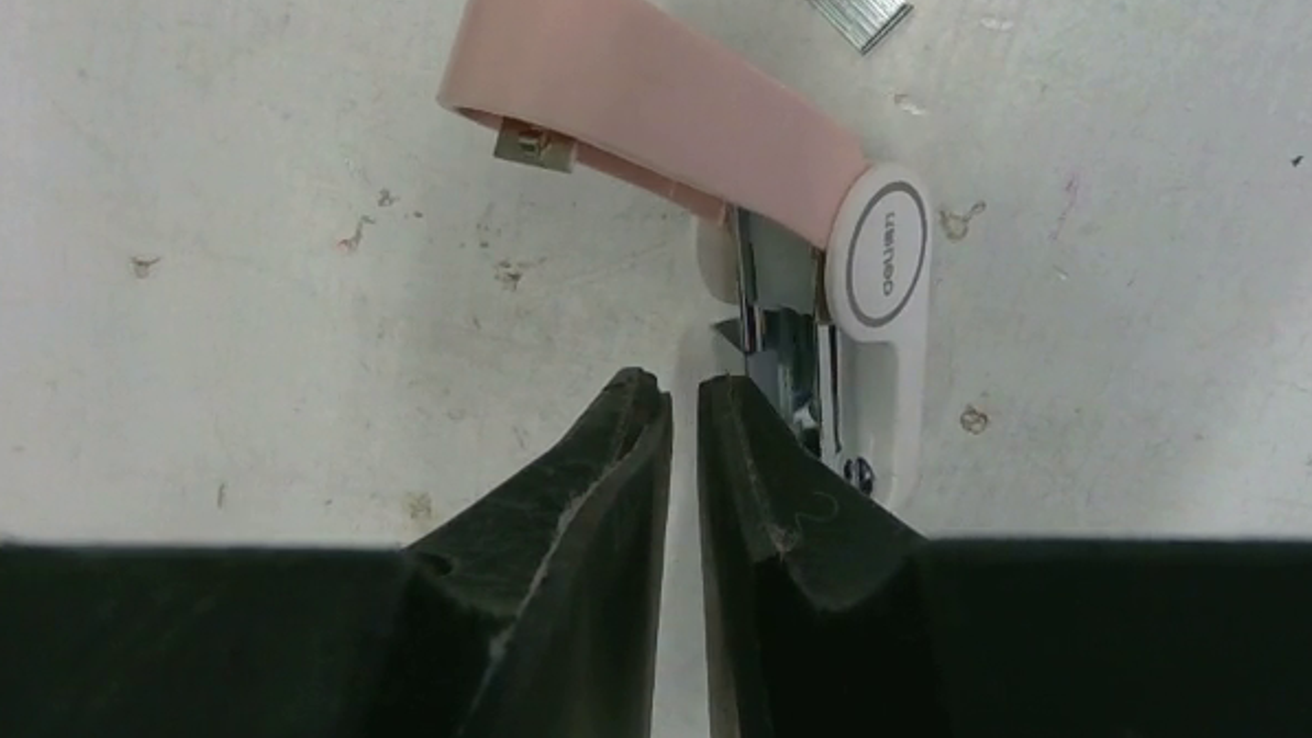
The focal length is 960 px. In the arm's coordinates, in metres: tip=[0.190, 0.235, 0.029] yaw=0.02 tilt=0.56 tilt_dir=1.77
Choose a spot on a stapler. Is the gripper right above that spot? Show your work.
Stapler: at (605, 88)
Spot straight below the gripper: (695, 340)
Gap right in the image ~ -0.002 m
Gap up in the image ~ 0.053 m
Image right, in the arm's axes = (cos(yaw), sin(yaw)) = (cos(0.02), sin(0.02)) = (1.000, 0.020)
Image up, in the arm's axes = (-sin(yaw), cos(yaw)) = (-0.020, 1.000)
Move = gap right * image right + gap up * image up = -0.002 * (1.000, 0.020) + 0.053 * (-0.020, 1.000) = (-0.003, 0.053) m
New position = tip + move = (0.190, 0.235) + (-0.003, 0.053) = (0.187, 0.288) m
Distance to move = sqrt((-0.003)**2 + 0.053**2) = 0.053 m
Lined up (within 0.02 m)? 0.053 >= 0.02, so no
